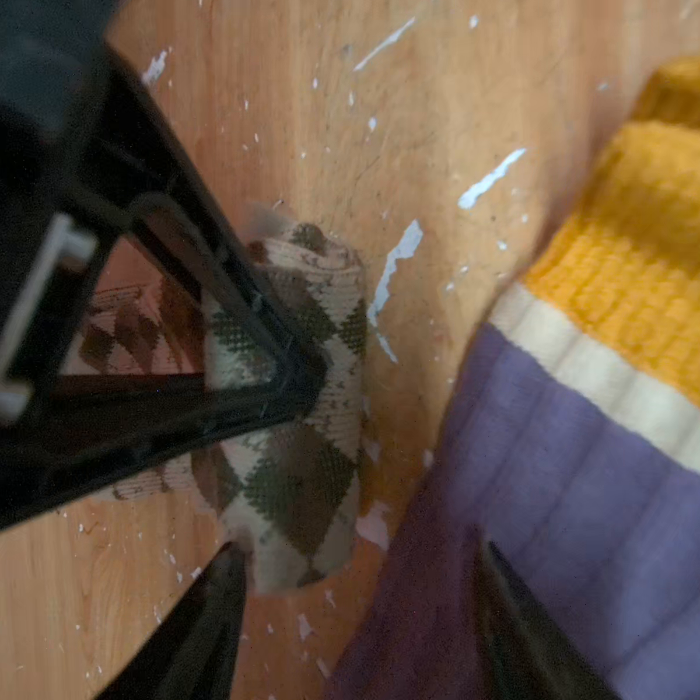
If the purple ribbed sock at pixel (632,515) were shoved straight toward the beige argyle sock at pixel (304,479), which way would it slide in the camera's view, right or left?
left
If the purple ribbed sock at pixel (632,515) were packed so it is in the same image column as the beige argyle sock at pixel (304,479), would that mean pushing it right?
no
